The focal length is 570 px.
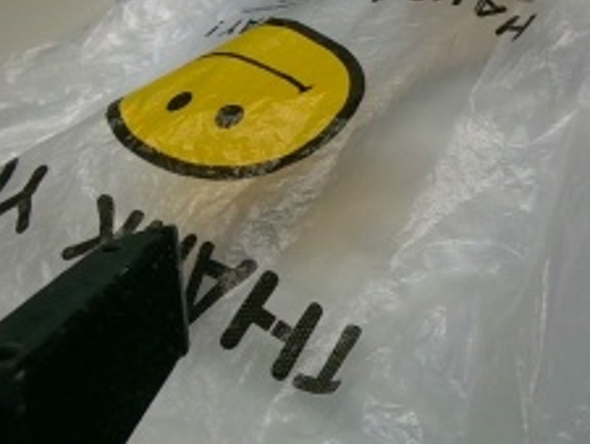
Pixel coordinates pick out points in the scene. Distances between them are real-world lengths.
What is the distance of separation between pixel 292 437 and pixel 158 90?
0.498ft

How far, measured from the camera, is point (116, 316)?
0.079 m

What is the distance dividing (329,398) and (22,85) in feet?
0.969

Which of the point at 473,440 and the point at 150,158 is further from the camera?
the point at 150,158

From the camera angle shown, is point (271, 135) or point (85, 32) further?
point (85, 32)

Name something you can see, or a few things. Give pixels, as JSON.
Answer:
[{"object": "bag", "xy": [363, 185]}]

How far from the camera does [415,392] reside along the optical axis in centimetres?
17.8

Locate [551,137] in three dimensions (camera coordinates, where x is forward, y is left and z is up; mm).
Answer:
(224, -107, 35)

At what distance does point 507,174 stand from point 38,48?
0.313 metres

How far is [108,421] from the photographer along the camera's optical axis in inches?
3.07

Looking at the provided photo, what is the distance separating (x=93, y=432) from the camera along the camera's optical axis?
75mm

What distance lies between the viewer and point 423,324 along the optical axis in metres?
0.193

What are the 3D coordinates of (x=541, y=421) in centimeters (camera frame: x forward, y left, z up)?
(16.1, -7.3, -5.9)

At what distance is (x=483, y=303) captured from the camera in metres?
0.193

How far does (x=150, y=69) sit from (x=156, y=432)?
231 millimetres

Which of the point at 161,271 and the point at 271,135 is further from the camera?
the point at 271,135

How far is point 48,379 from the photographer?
0.067 metres

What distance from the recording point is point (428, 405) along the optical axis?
174 millimetres
